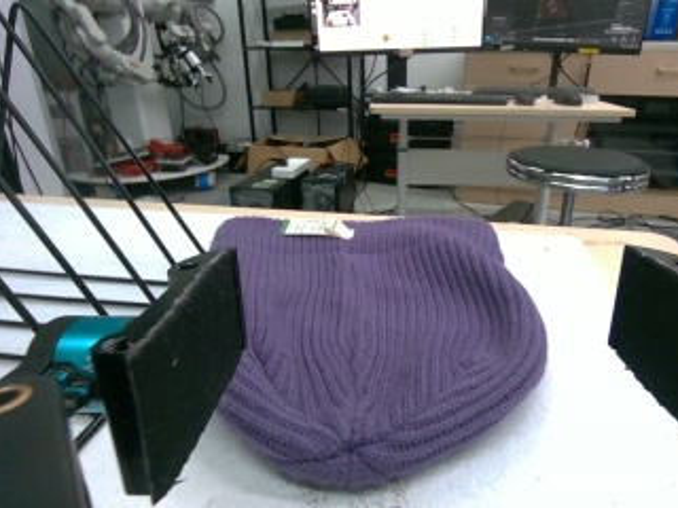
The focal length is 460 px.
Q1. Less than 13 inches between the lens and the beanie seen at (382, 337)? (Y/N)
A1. Y.

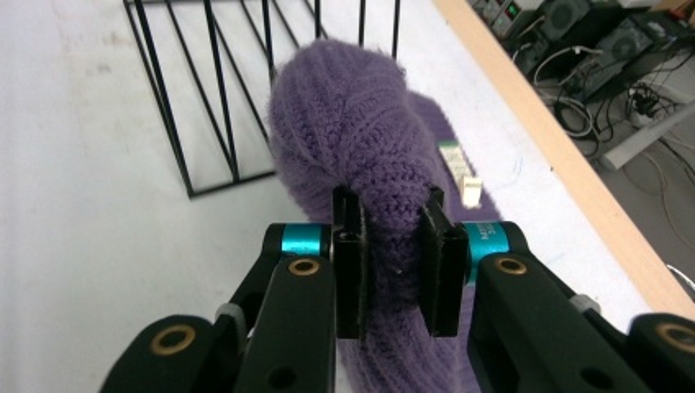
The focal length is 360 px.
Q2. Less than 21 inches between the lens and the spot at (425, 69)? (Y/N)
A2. Y.

